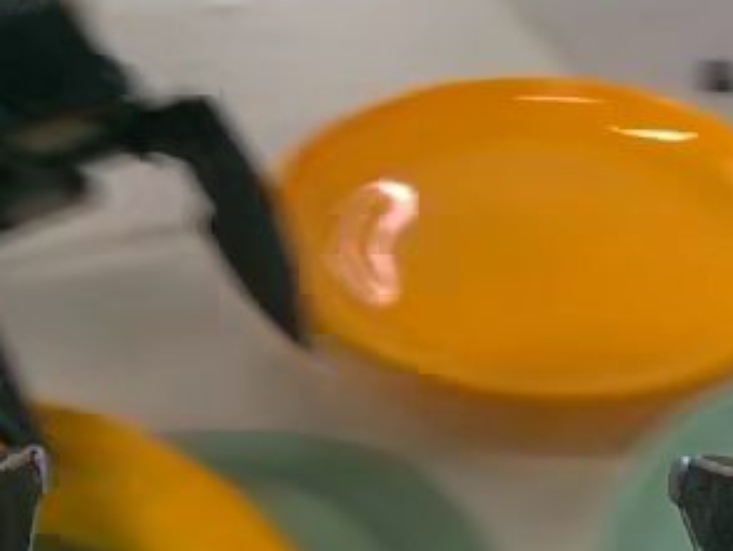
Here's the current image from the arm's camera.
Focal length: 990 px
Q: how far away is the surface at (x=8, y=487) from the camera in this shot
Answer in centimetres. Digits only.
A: 9
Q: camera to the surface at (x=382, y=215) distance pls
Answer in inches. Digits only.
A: 15
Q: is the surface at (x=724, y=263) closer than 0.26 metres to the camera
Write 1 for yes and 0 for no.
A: 0
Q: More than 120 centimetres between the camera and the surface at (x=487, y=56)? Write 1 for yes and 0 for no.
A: 0
